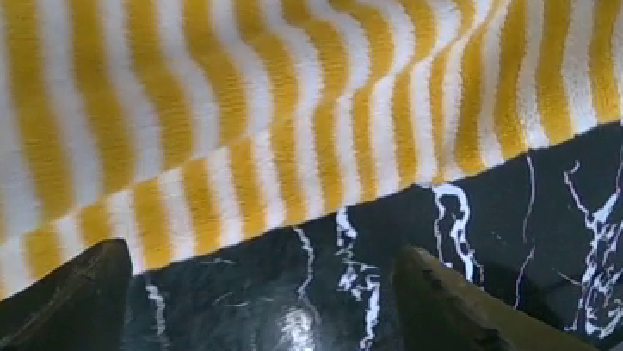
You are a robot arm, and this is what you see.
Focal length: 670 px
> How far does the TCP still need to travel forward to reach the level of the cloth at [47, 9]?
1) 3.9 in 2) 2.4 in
2
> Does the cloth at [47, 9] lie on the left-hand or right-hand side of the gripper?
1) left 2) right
1
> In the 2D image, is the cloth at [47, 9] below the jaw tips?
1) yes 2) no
2
